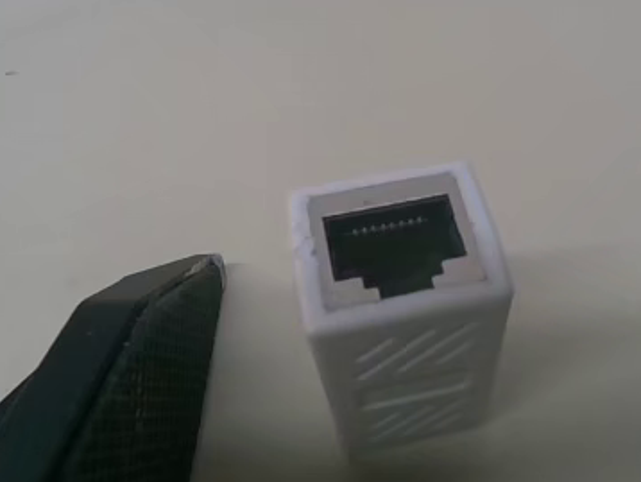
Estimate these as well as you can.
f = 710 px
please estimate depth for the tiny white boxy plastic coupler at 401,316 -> From the lens, the tiny white boxy plastic coupler at 401,316 is about 73 mm away.
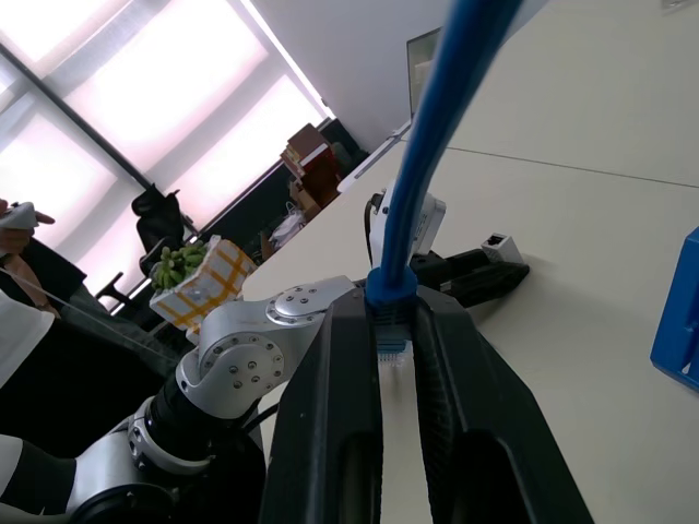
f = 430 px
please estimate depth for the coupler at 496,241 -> From the lens, the coupler at 496,241 is about 341 mm away.
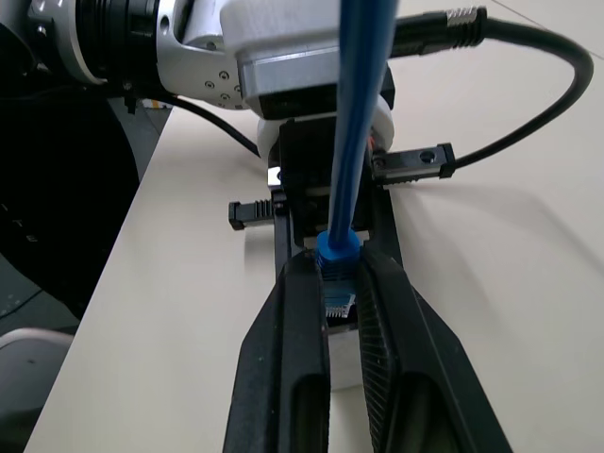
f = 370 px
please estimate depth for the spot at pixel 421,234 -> From the lens, the spot at pixel 421,234 is about 209 mm away.
